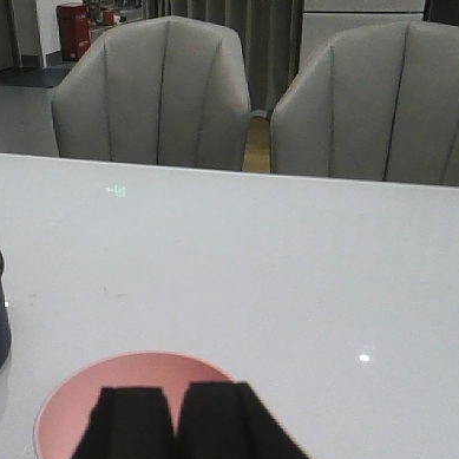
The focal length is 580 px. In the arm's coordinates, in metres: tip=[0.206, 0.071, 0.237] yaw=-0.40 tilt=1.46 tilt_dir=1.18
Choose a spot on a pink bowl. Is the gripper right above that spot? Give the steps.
Pink bowl: at (61, 424)
Where the gripper would land: (176, 429)
Gap right in the picture: about -0.083 m
Gap up in the picture: about 0.198 m
Picture right, in the arm's axes = (cos(yaw), sin(yaw)) = (cos(-0.40), sin(-0.40)) = (0.921, -0.389)
Picture up, in the arm's axes = (-sin(yaw), cos(yaw)) = (0.389, 0.921)
Move = gap right * picture right + gap up * picture up = -0.083 * (0.921, -0.389) + 0.198 * (0.389, 0.921) = (0.001, 0.215) m
Goal = tip + move = (0.206, 0.071) + (0.001, 0.215) = (0.207, 0.286) m
Length of the move = sqrt(0.001^2 + 0.215^2) = 0.215 m
Lined up (within 0.02 m)? 0.215 >= 0.02, so no
